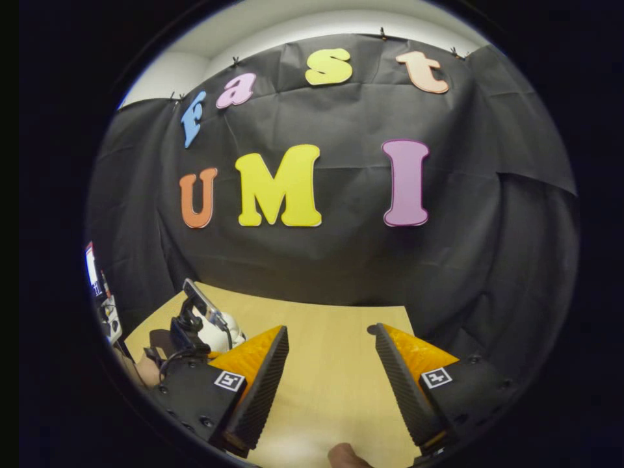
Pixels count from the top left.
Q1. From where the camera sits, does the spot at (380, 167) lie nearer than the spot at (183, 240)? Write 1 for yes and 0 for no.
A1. 1

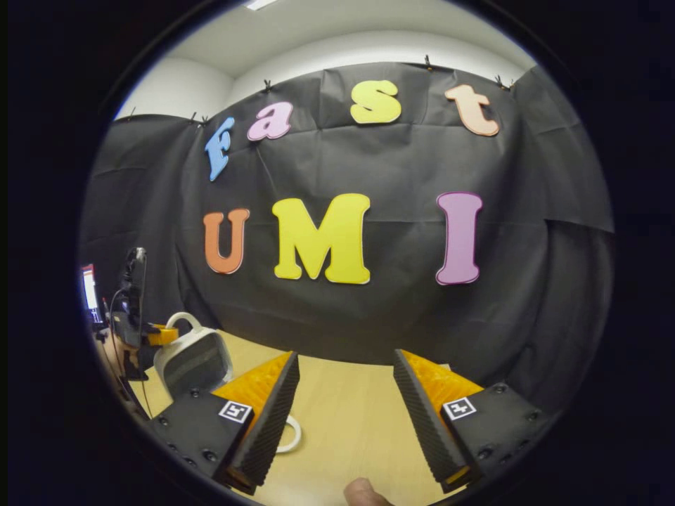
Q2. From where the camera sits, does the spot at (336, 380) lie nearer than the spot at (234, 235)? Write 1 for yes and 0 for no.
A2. 1

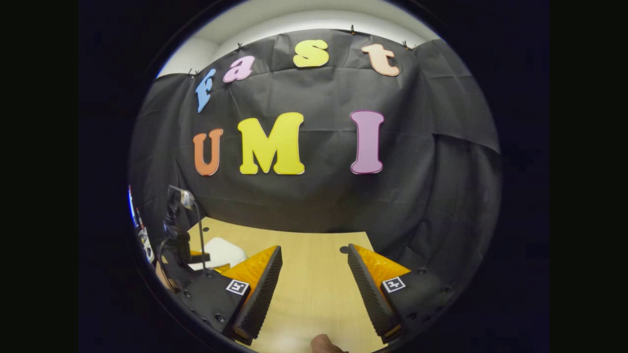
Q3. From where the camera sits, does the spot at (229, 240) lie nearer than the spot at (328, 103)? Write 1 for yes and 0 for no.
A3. 0

